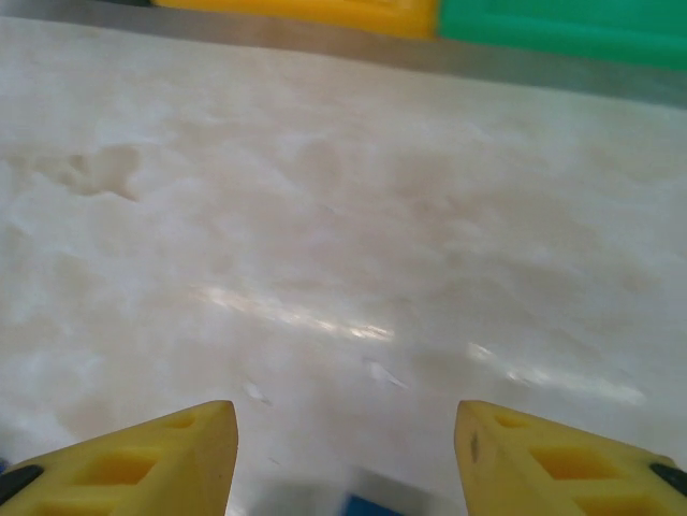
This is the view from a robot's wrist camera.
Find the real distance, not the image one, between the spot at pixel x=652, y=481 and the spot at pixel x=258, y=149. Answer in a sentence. It comes to 174 mm.
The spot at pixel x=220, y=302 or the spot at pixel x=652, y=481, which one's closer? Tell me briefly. Closer: the spot at pixel x=652, y=481
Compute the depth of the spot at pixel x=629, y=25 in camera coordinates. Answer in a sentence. The camera is 132 mm from the spot at pixel x=629, y=25.
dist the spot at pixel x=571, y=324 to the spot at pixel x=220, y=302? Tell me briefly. Approximately 140 mm.
